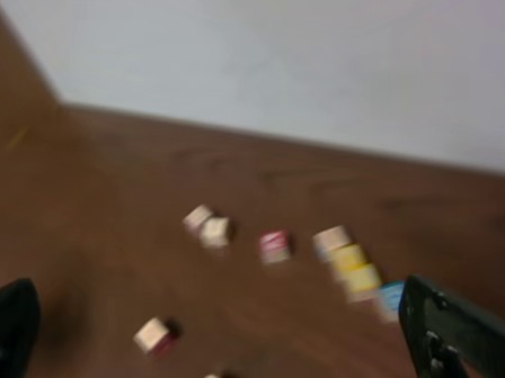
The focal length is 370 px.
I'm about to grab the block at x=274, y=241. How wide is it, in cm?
Around 3.7 cm.
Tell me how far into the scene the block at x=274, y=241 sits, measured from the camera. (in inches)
Around 19.7 in.
